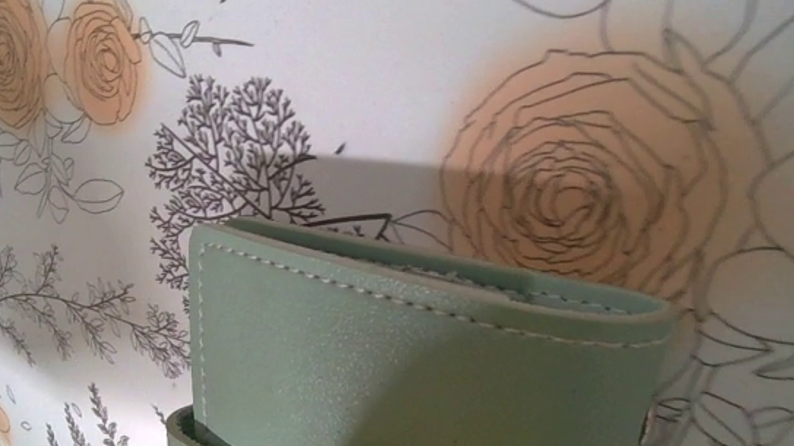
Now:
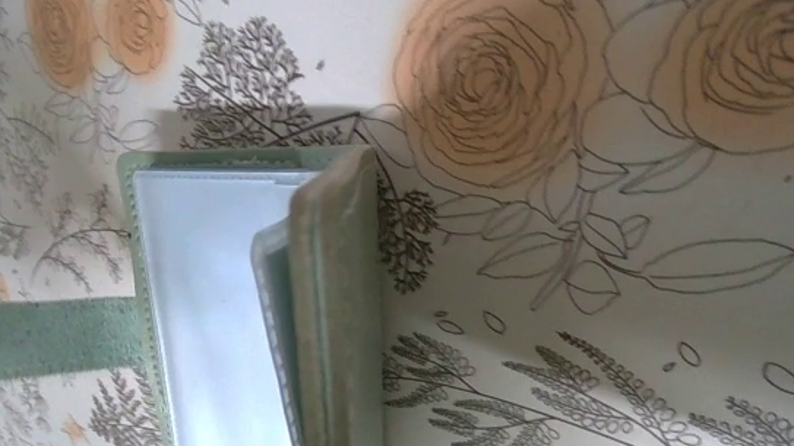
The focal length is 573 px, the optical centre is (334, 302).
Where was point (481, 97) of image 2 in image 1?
[563, 222]
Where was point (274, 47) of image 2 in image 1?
[279, 118]
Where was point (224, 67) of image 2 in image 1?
[212, 133]
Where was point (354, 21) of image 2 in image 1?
[391, 100]
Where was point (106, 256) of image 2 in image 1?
[52, 327]
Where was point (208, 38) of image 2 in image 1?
[193, 95]
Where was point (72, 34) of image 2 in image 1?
[22, 66]
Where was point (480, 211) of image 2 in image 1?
hidden
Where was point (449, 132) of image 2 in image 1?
[513, 258]
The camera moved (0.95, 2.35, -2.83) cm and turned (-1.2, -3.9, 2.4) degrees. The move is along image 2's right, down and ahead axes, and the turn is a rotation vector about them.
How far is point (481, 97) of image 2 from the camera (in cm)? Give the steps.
In image 1: (563, 222)
Lens distortion: small
With the camera's turn undone = (563, 222) rotated by (1.2, 3.9, -2.4) degrees = (606, 196)
Parallax in x = 606 - 481 = 125 px
Pixels from centre = 606 - 334 = 272 px
Depth = (focal length × move right - pixels from centre × move ahead) / parallax = (573 × 0.95 - 272 × (-2.83)) / 125 = (544.35 - (-769.76)) / 125 = 1314.11 / 125 = 10.5 cm
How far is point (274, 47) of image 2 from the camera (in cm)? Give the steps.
In image 1: (279, 118)
Lens distortion: small
With the camera's turn undone = (279, 118) rotated by (1.2, 3.9, -2.4) degrees = (310, 107)
Parallax in y = 107 - 47 = 60 px
Pixels from centre = 107 - 302 = -195 px
Depth = (focal length × move down - pixels from centre × move ahead) / parallax = (573 × 2.35 - (-195) × (-2.83)) / 60 = (1346.55 - 551.85) / 60 = 794.7 / 60 = 13.2 cm
